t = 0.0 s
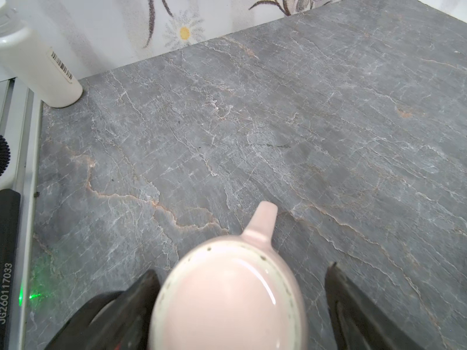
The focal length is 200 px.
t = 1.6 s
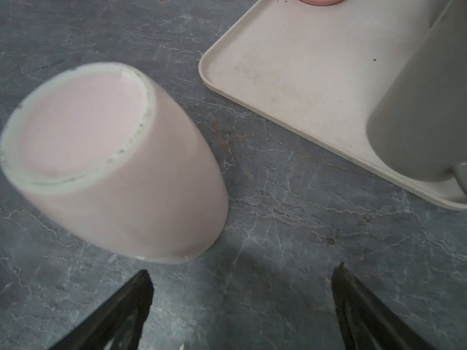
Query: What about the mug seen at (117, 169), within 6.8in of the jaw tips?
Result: Yep.
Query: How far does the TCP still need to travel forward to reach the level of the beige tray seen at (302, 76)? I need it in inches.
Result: 6.5
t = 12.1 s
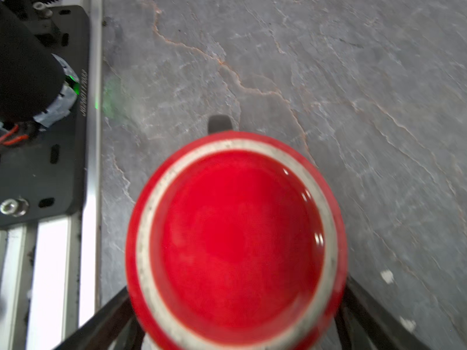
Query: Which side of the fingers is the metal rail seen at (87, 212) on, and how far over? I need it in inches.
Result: left by 4.5
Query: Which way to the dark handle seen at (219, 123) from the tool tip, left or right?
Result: left
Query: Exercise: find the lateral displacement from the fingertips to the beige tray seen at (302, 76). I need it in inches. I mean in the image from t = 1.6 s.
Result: right by 2.7
